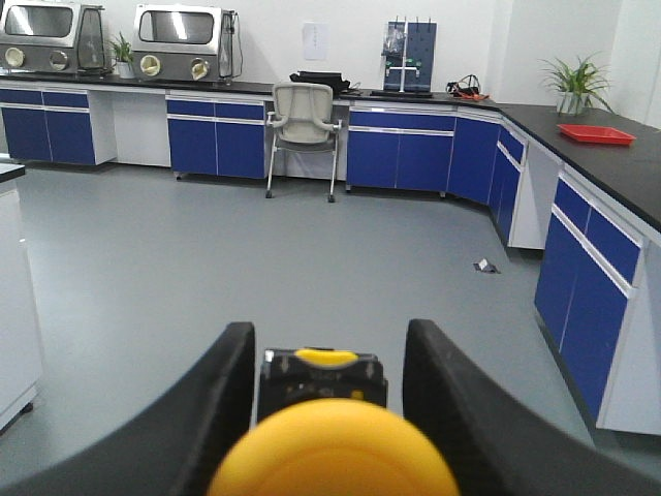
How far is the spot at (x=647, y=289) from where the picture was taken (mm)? Roughly 1373 mm.
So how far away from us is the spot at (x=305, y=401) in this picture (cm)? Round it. Roughly 10 cm.
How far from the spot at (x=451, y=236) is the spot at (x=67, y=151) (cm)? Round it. Roughly 323 cm.
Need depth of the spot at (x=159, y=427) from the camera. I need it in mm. Roughly 75 mm.
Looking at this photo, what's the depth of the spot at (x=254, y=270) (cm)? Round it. Roughly 267 cm.
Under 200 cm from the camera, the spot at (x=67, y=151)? No.
